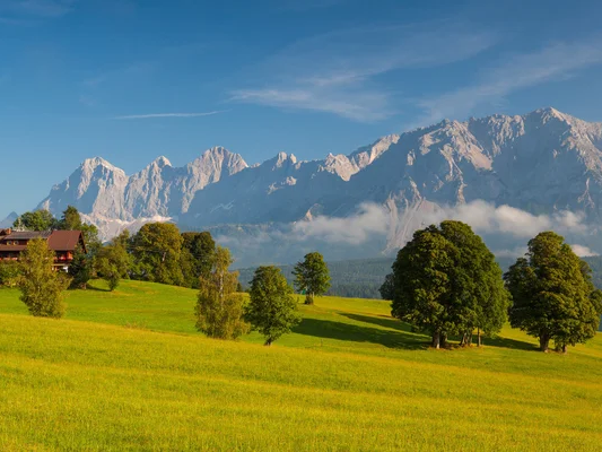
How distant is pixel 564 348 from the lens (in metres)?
67.9

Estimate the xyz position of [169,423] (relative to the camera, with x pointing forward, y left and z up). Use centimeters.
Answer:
(1708, 484, -728)

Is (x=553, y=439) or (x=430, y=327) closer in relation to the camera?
(x=553, y=439)

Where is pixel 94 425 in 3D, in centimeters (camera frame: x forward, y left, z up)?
(1608, 718, -693)

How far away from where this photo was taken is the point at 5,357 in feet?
84.7

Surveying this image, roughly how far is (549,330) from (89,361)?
6051cm

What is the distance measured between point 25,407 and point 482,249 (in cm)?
6028

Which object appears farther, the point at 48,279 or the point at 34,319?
the point at 48,279

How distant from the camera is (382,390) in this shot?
98.4 feet

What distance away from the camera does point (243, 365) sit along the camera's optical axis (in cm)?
3118

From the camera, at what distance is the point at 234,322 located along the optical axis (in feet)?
161

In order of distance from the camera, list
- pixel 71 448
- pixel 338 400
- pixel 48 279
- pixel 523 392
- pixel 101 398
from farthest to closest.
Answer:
pixel 48 279, pixel 523 392, pixel 338 400, pixel 101 398, pixel 71 448

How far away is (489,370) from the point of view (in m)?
47.6

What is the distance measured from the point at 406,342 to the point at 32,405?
54.2 m

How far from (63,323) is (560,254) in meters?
66.8

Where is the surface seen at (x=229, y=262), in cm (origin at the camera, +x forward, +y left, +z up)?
(5252, 807, -419)

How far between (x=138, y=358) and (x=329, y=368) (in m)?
13.1

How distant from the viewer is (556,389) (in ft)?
120

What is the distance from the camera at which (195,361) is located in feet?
100

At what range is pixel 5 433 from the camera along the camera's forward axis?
580 inches

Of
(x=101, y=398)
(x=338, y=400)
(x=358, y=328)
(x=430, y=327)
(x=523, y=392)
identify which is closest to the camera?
(x=101, y=398)

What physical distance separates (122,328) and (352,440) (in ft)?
109

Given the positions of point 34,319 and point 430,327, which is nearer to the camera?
point 34,319
